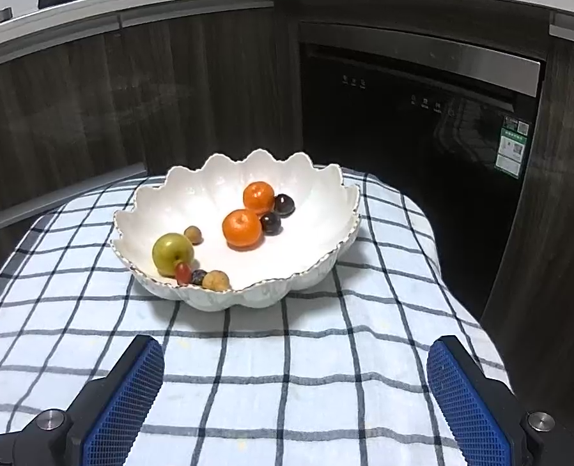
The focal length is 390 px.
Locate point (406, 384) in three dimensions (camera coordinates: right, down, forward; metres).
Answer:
(0.097, 0.124, 0.296)

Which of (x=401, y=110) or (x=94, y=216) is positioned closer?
(x=94, y=216)

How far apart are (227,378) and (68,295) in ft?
0.77

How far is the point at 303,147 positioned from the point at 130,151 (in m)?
0.44

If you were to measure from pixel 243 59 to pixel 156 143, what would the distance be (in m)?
0.28

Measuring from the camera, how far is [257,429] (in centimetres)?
27.8

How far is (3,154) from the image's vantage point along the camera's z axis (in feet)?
2.14

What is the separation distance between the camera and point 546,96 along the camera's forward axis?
408 mm

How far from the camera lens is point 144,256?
0.43 meters

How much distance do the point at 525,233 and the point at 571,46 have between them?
28.5 cm

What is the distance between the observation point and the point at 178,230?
0.50 m

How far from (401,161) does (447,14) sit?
0.30m

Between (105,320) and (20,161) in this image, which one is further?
(20,161)

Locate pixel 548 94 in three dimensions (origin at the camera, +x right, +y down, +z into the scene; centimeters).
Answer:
(33.7, -17.9, 40.4)

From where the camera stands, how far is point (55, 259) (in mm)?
472

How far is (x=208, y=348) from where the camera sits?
354 mm

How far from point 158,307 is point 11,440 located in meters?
0.35

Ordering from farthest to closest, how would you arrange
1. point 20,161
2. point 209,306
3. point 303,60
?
point 303,60, point 20,161, point 209,306

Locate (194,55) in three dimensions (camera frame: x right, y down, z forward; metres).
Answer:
(-0.203, -0.388, 0.784)

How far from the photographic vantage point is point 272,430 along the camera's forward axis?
277mm

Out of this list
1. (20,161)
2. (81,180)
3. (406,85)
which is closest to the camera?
(406,85)

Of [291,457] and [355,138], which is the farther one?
[355,138]

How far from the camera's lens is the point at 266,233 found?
49.1cm
